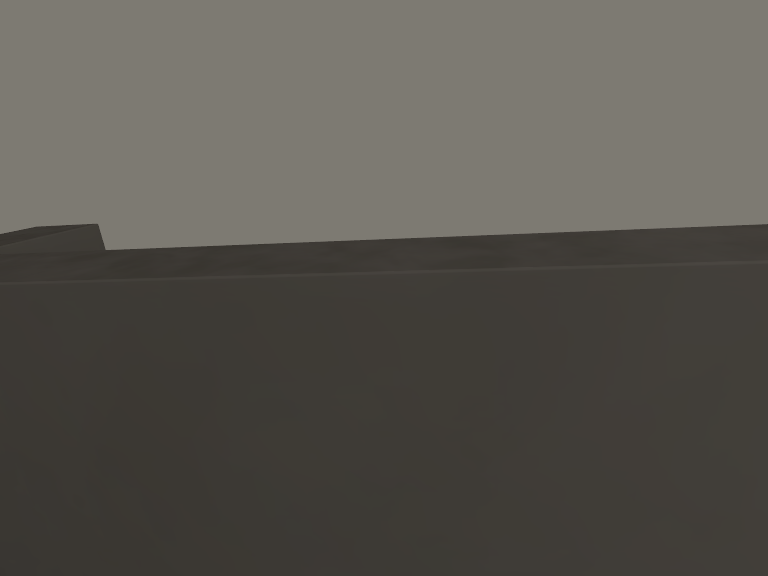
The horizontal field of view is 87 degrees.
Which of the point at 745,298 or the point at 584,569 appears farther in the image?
the point at 584,569

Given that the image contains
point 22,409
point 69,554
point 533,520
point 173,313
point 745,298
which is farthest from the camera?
point 69,554

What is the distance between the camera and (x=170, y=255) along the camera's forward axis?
0.343 m

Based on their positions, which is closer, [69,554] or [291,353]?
[291,353]

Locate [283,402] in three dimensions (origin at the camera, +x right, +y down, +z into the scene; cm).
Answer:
(-7.4, 8.5, 29.9)

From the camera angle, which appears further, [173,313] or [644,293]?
[173,313]

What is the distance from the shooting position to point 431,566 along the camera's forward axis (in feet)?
1.106

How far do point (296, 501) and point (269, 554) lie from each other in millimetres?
71

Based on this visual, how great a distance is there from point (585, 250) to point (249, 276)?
0.744 feet

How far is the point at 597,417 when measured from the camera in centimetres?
27.3

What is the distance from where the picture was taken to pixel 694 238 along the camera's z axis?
0.285 metres

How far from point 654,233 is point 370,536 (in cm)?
32.9

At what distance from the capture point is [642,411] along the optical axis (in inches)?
10.55

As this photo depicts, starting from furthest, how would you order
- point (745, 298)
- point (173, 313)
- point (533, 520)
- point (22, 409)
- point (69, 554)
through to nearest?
point (69, 554) → point (22, 409) → point (533, 520) → point (173, 313) → point (745, 298)

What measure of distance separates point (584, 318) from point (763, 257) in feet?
0.340

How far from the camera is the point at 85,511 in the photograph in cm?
36.3

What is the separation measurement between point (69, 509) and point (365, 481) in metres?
0.279

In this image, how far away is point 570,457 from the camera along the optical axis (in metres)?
0.286

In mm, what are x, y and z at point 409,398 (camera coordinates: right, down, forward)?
(18, 78, 285)

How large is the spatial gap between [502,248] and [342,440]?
0.186 metres

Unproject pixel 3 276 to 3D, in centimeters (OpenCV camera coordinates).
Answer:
(-29.2, -0.9, 31.0)

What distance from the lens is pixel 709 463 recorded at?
275 millimetres

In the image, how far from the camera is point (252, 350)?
28.7 cm
